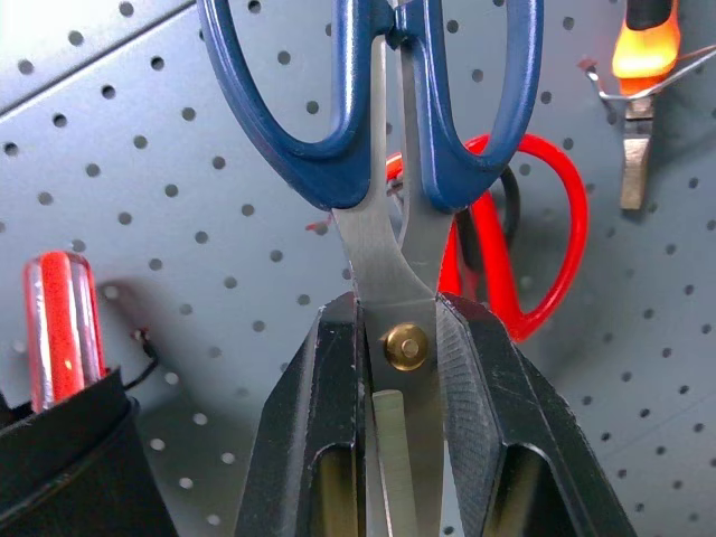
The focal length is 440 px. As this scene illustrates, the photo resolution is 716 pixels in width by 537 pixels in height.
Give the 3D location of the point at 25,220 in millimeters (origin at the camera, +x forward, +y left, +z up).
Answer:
(216, 163, 23)

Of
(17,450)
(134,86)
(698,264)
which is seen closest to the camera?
(17,450)

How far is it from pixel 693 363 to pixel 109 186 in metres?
0.336

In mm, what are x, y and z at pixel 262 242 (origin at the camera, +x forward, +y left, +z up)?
(224, 47, 13)

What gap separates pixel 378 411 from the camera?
93 mm

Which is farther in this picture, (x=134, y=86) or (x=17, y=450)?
(x=134, y=86)

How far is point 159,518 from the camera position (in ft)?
0.581

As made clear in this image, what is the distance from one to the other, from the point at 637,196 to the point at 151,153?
0.811ft

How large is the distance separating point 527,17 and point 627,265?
18.9 cm

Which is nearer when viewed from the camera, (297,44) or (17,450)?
(17,450)

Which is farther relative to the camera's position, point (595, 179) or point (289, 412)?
point (595, 179)

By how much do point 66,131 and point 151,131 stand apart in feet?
0.133

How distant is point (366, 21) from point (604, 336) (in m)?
0.231

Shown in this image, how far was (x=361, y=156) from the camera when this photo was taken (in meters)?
0.085

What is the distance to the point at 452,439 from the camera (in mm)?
82

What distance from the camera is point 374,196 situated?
3.49 inches

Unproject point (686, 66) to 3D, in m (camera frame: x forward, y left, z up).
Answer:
(0.222, -0.169, 0.103)

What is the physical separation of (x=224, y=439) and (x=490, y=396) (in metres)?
0.210

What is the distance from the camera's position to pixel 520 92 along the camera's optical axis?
0.098m

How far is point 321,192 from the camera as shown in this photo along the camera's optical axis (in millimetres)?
82

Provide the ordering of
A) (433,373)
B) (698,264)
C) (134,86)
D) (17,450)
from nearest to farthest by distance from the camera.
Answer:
1. (433,373)
2. (17,450)
3. (134,86)
4. (698,264)

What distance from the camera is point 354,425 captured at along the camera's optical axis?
0.061 meters

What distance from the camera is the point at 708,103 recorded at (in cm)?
22.7
